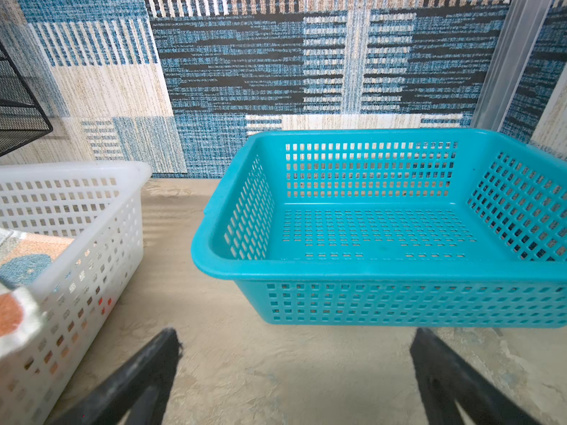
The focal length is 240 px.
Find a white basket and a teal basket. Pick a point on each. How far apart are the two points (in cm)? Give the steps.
White basket: at (79, 200), depth ≈ 28.6 cm
Teal basket: at (424, 227), depth ≈ 33.5 cm
Gap in the image plane ≈ 43.6 cm
Depth gap = 33.5 - 28.6 = 4.9 cm
Total distance = √(gap in the image plane² + depth gap²) = √(43.6² + 4.9²) = 43.9 cm
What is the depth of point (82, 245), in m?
0.167
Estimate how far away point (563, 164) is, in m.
0.245
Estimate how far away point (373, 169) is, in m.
0.365
